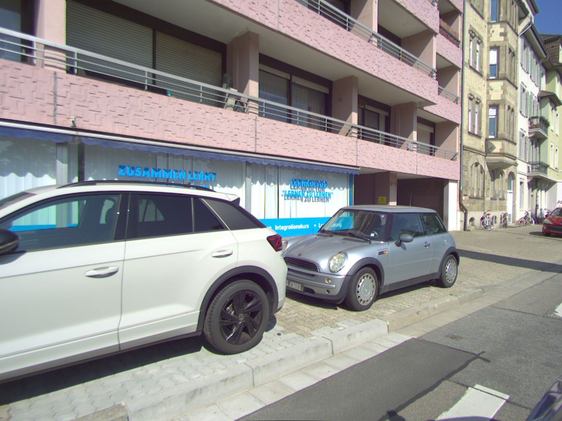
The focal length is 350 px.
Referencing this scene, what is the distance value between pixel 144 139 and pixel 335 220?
13.4 ft

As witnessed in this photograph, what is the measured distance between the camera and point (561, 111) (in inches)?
1346

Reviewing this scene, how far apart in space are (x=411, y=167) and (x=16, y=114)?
13.0m

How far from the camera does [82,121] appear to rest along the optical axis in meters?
6.36

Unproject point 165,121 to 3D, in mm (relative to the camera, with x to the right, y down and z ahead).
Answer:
(-2434, -1822, 7406)

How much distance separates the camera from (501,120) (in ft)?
66.3

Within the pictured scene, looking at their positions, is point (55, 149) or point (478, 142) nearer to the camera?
point (55, 149)

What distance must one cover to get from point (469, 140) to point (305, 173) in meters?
12.3

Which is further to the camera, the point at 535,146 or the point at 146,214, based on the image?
the point at 535,146

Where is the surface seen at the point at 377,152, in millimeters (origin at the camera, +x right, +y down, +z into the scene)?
(3505, -2047, 12626)

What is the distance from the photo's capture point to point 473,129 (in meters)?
19.2

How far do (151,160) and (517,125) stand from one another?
22.8 metres

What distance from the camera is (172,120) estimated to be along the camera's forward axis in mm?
7490

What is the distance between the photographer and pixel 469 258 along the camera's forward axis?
9.56 metres

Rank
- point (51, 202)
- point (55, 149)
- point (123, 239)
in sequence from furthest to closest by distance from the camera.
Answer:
point (55, 149), point (123, 239), point (51, 202)

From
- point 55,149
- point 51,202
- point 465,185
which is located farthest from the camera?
point 465,185

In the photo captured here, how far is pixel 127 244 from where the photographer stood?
2.71m

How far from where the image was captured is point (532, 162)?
28.5m

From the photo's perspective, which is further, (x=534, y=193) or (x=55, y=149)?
(x=534, y=193)

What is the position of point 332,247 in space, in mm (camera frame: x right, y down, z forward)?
(731, 509, 4926)

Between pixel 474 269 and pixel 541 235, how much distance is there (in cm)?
1211

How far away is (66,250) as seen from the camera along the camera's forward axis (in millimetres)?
2455

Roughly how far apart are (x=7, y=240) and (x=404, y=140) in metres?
15.0
